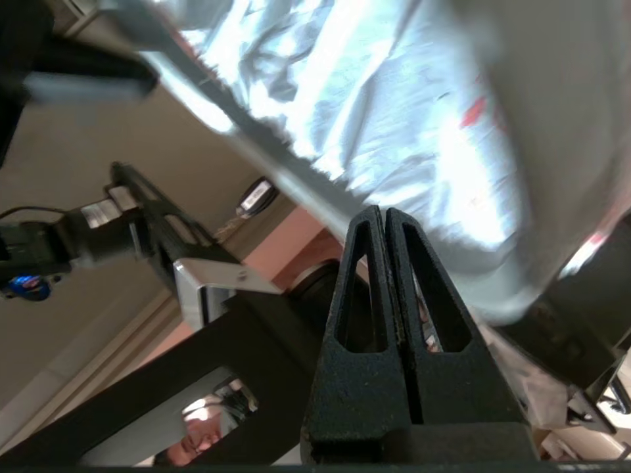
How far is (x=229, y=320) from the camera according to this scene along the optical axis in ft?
1.52

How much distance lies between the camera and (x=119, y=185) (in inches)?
24.76

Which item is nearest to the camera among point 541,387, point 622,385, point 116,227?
point 541,387

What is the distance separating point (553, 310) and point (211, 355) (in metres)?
0.35

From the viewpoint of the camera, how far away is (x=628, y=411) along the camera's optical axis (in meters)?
1.08

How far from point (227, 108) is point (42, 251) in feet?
1.42

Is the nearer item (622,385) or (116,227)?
(116,227)

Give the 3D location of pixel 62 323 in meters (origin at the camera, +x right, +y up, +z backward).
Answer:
(-0.607, -0.210, -1.068)

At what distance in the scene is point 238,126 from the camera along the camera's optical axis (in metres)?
0.27

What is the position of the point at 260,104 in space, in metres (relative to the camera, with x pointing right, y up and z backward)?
(-0.033, 0.080, -0.262)

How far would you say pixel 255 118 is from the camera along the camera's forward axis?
0.884 ft

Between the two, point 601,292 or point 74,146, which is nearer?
point 601,292

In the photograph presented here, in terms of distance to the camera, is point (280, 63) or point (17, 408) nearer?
point (280, 63)

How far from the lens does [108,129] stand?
3.964 ft

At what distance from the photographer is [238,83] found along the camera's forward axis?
0.26 meters

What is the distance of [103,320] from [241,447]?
81.1 cm

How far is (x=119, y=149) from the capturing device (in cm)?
122.1

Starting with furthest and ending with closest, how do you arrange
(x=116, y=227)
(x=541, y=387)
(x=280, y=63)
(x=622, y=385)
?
1. (x=622, y=385)
2. (x=116, y=227)
3. (x=541, y=387)
4. (x=280, y=63)

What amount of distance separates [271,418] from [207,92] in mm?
303

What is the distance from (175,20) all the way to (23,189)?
1.15 m

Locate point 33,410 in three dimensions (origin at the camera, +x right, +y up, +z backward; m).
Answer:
(-0.663, -0.411, -1.052)

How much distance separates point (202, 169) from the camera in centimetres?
126.1

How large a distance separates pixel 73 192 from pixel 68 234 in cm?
71.6
